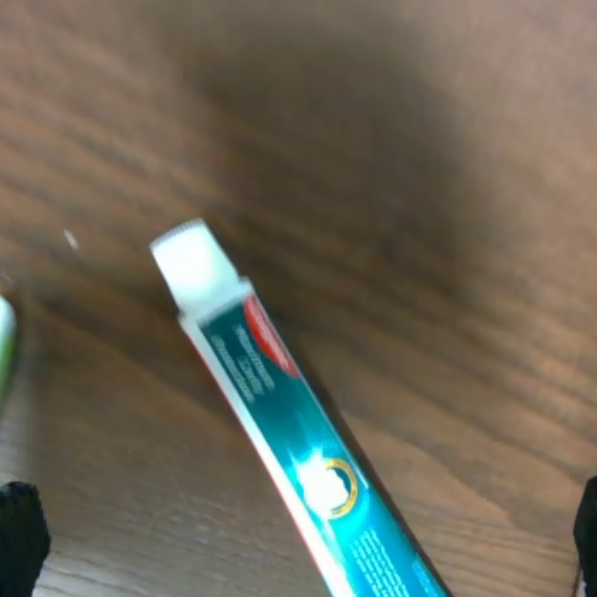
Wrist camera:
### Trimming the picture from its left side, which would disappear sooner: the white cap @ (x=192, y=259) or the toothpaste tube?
the white cap

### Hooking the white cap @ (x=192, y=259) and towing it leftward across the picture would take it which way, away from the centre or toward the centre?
away from the centre

